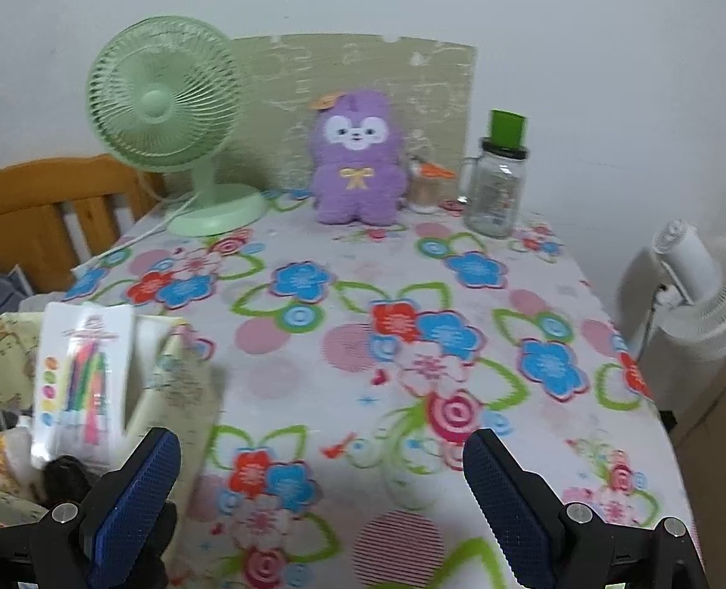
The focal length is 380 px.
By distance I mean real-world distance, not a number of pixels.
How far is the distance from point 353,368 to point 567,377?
0.213 metres

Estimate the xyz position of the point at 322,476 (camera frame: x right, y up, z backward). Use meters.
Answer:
(-0.026, -0.127, -0.245)

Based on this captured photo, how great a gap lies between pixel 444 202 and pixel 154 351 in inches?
21.80

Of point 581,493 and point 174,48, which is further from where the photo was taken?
point 174,48

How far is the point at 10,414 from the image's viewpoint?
0.185m

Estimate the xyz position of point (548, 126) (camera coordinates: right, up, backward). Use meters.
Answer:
(0.335, 0.303, -0.577)

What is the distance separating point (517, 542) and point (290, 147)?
2.166 feet

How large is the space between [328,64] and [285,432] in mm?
553

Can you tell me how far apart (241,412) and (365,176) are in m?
0.369

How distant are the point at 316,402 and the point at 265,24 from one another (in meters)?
0.579

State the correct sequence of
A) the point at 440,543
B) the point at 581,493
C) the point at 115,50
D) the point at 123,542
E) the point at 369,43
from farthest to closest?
1. the point at 369,43
2. the point at 115,50
3. the point at 581,493
4. the point at 440,543
5. the point at 123,542

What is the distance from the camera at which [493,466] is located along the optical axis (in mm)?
90

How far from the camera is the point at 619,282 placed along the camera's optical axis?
29.44 inches

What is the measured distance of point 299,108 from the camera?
0.587m

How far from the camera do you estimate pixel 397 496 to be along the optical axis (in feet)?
0.772

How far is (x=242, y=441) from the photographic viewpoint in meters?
0.262

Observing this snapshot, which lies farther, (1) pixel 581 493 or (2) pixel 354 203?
(2) pixel 354 203

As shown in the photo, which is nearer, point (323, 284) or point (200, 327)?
point (200, 327)

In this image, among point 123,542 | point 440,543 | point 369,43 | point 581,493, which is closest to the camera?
point 123,542

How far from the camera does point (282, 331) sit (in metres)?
0.365

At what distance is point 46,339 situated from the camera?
177mm

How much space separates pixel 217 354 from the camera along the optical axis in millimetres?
333

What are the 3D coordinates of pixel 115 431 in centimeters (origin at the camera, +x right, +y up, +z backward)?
(-13.8, -7.6, -17.2)
